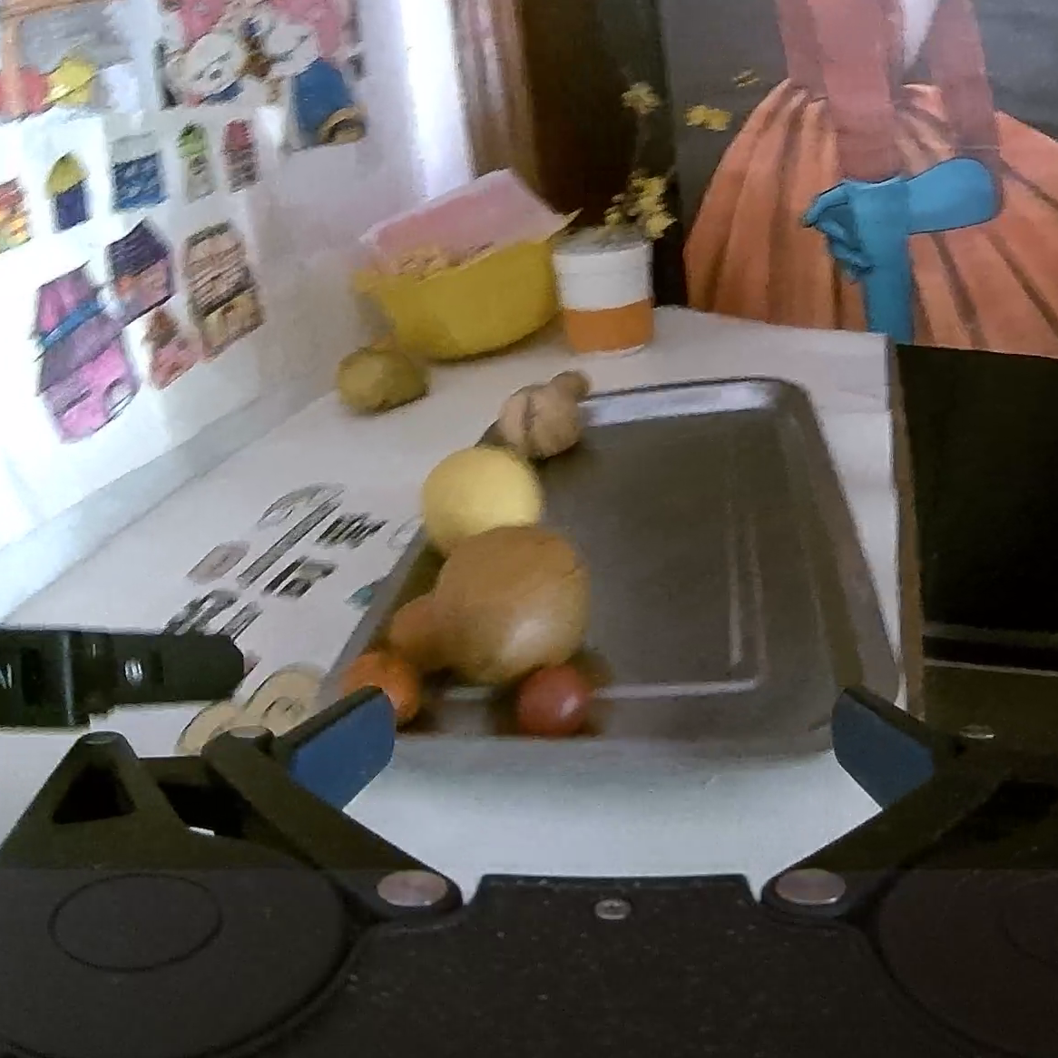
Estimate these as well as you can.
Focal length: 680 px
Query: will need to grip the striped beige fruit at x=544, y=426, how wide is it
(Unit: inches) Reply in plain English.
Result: The width across the striped beige fruit at x=544, y=426 works out to 2.2in.
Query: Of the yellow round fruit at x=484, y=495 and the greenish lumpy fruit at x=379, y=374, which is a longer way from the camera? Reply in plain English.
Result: Of the two, the yellow round fruit at x=484, y=495 and the greenish lumpy fruit at x=379, y=374, the farther is the greenish lumpy fruit.
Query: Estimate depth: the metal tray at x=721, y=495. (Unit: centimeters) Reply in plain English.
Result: The distance from the camera to the metal tray at x=721, y=495 is 34.0cm.
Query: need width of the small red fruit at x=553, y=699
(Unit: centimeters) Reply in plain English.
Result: To fit around the small red fruit at x=553, y=699, the fingers should spread 2.5cm.
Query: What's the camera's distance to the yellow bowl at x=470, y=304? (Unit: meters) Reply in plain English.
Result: The yellow bowl at x=470, y=304 is at a depth of 0.549m.
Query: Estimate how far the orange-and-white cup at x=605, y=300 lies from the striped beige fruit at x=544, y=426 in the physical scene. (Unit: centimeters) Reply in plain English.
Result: The actual distance between the striped beige fruit at x=544, y=426 and the orange-and-white cup at x=605, y=300 is close to 20.1cm.
